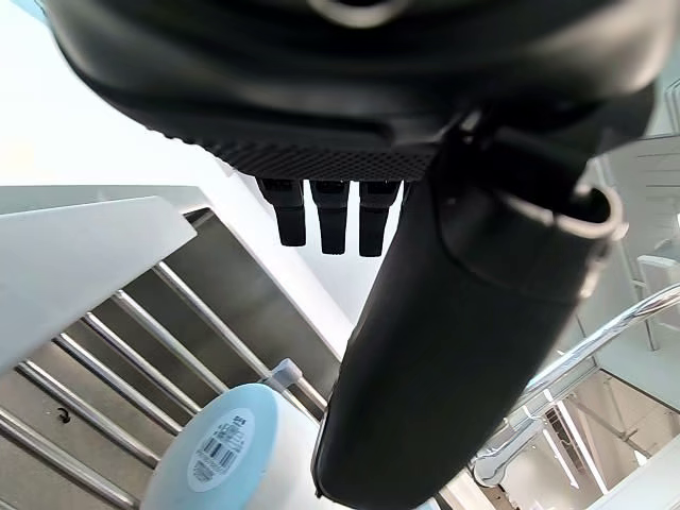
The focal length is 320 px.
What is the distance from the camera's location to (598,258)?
1.83 inches

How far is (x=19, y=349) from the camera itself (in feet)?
0.260

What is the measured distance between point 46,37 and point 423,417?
0.356 m

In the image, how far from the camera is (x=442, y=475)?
0.071 meters

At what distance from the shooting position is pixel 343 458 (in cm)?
7.2

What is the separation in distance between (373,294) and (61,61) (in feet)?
1.059

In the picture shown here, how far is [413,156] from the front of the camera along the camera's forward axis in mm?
62

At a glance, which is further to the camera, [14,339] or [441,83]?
[14,339]

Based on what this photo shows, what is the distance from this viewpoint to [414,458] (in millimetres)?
69

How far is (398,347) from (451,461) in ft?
0.108

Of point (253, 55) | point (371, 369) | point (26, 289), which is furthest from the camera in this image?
point (26, 289)

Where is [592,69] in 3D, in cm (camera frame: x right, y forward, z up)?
(3.0, 3.9, 2.5)

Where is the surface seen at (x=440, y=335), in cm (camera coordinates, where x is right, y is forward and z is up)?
(1.5, 5.3, -1.1)

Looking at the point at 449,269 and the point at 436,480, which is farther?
the point at 436,480

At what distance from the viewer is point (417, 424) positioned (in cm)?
6.4

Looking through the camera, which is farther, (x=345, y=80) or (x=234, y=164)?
(x=234, y=164)

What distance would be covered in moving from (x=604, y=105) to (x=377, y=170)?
0.040 m

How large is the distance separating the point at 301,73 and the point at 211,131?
1.9cm

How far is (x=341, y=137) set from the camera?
0.171ft

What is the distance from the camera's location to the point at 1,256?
9.0cm

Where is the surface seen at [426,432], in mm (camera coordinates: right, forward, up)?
(15, 65, -33)

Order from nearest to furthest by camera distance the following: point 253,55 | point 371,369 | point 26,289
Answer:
point 253,55, point 371,369, point 26,289

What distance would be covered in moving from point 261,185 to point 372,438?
9.4cm
